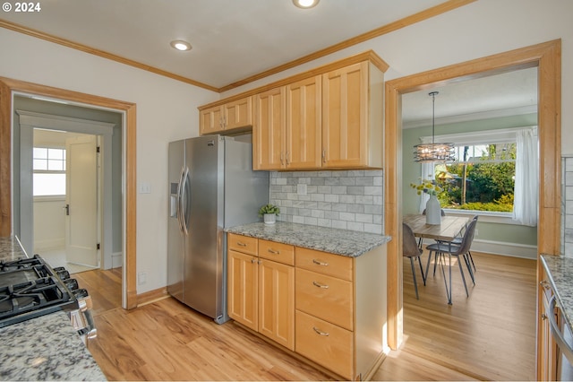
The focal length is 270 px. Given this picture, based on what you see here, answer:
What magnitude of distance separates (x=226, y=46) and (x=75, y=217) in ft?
12.3

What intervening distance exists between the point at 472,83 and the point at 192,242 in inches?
153

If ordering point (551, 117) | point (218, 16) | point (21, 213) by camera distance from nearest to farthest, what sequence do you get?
1. point (551, 117)
2. point (218, 16)
3. point (21, 213)

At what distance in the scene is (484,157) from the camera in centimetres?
517

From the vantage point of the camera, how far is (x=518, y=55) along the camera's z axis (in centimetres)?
164

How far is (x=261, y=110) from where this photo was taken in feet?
8.43

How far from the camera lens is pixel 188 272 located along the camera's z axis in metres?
2.75

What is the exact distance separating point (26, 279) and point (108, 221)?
3445 millimetres

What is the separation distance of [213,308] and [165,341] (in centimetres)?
45

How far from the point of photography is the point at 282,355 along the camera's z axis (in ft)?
6.78

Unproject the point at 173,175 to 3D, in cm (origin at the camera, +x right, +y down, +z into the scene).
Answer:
(-123, -17, 295)

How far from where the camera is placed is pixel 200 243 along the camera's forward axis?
2.62 metres

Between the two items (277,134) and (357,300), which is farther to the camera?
(277,134)

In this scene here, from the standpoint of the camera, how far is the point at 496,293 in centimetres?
319

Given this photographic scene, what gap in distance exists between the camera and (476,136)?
504cm

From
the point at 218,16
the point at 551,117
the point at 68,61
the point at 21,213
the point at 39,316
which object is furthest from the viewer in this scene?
the point at 21,213

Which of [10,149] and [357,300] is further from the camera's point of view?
[10,149]

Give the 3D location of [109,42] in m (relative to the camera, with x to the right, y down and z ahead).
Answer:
(-1.54, -1.29, 2.37)

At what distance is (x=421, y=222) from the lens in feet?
12.3

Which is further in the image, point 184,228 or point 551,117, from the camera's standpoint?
point 184,228

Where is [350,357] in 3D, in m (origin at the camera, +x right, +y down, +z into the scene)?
(0.40, 1.03, 1.69)

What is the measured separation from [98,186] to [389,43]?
4301mm

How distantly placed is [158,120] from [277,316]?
2358 millimetres
